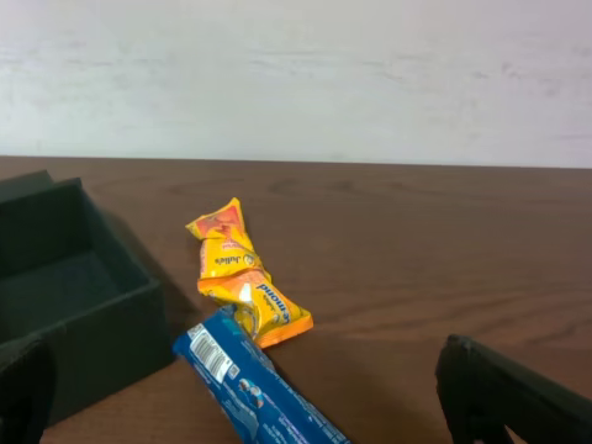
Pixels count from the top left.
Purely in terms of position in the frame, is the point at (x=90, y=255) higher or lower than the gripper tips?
Higher

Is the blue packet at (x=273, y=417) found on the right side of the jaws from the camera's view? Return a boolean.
True

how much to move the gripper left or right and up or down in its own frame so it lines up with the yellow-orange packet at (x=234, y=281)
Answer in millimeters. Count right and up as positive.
(-6, -107)

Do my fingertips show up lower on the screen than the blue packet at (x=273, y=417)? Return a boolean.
False

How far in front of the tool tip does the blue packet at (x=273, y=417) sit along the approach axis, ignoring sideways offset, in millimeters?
82

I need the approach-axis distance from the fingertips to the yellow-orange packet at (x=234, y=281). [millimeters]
200

